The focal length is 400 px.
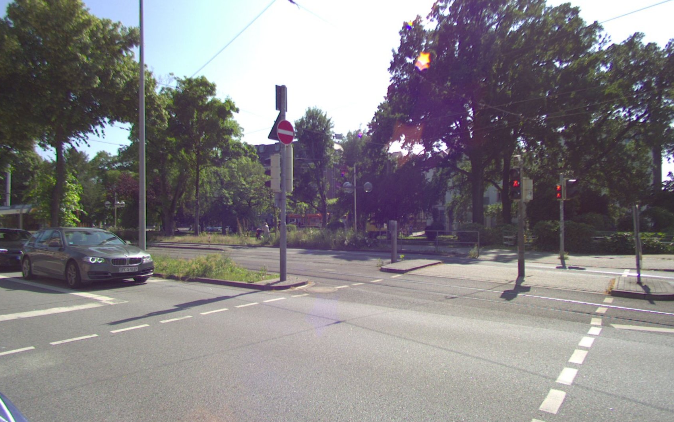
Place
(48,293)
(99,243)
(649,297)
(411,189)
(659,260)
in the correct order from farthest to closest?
(411,189), (659,260), (99,243), (48,293), (649,297)

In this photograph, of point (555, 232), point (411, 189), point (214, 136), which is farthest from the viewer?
point (214, 136)

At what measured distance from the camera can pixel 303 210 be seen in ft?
240

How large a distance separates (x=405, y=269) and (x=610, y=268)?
260 inches

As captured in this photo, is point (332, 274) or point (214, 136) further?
point (214, 136)

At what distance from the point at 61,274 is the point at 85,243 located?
1603mm

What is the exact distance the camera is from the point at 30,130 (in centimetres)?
1979

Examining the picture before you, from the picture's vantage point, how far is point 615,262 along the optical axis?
14182 millimetres

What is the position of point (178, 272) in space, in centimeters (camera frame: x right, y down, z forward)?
(-464, 174, 1138)

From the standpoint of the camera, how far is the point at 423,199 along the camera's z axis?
98.1ft

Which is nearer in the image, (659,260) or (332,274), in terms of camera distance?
(332,274)

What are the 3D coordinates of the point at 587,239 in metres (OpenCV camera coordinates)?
(11.03, 1.23, 18.02)

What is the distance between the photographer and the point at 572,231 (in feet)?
59.7

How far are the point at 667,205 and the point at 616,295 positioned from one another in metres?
27.0

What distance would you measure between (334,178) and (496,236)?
34118mm

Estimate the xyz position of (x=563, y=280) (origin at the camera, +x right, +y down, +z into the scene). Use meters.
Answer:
(5.31, 1.59, 9.57)

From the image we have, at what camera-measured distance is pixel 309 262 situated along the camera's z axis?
15390 mm

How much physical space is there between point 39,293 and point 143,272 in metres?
2.20

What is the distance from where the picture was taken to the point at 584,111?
24623 millimetres

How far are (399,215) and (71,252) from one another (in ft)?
82.9

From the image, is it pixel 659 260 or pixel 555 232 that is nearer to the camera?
pixel 659 260

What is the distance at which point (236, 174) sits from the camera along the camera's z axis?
60408 mm

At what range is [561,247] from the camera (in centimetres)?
1823
